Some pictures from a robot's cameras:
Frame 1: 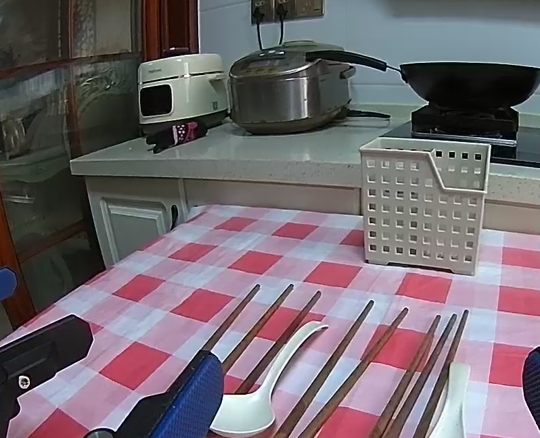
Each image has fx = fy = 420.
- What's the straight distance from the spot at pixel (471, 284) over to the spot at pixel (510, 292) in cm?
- about 5 cm
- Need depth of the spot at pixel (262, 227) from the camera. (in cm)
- about 68 cm
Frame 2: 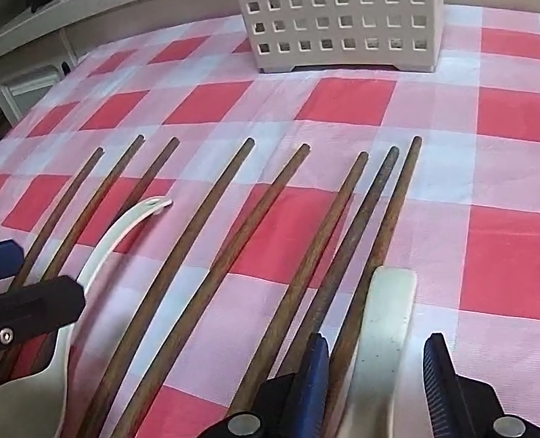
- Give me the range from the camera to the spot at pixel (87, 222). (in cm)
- about 26 cm
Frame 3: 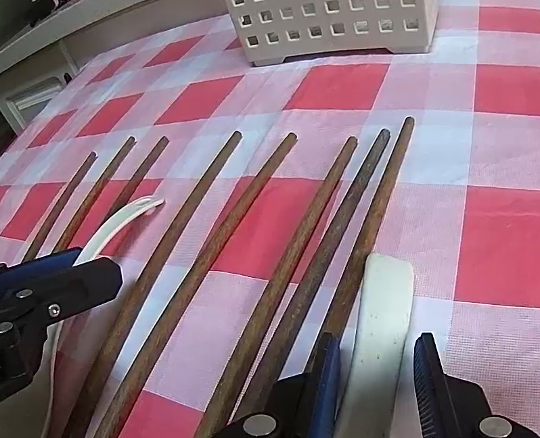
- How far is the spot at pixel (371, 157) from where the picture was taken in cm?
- about 19 cm
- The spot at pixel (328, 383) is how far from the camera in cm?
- about 9 cm
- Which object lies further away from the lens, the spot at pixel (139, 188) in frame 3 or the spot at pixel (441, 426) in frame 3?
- the spot at pixel (139, 188) in frame 3
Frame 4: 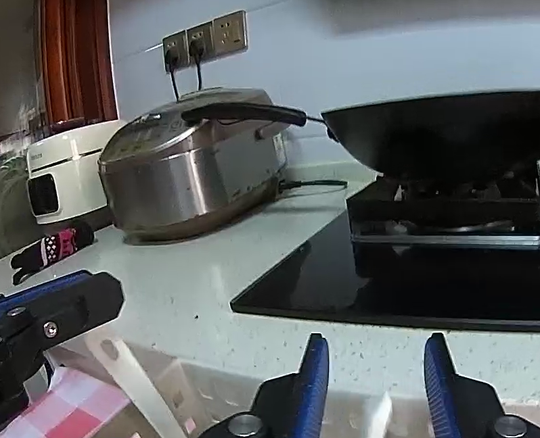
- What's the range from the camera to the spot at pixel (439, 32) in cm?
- about 67 cm
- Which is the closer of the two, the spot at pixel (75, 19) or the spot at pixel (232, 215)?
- the spot at pixel (232, 215)
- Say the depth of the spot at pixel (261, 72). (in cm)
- about 88 cm
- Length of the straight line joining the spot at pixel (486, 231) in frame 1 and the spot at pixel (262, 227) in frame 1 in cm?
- about 35 cm
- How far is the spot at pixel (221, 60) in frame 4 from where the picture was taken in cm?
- about 93 cm
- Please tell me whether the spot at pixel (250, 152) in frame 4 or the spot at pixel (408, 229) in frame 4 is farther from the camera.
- the spot at pixel (250, 152) in frame 4
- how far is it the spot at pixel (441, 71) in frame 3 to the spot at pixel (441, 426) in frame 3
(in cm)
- about 22 cm
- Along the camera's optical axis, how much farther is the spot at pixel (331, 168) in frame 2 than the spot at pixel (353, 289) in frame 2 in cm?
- about 6 cm
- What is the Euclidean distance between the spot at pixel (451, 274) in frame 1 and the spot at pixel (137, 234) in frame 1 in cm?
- about 78 cm
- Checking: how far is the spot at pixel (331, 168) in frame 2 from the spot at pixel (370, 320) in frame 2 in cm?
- about 10 cm
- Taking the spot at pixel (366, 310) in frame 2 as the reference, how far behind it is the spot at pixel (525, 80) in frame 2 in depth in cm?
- about 9 cm
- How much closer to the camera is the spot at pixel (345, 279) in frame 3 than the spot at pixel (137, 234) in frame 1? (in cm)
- 86 cm
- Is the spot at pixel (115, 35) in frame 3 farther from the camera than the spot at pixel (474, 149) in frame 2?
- yes
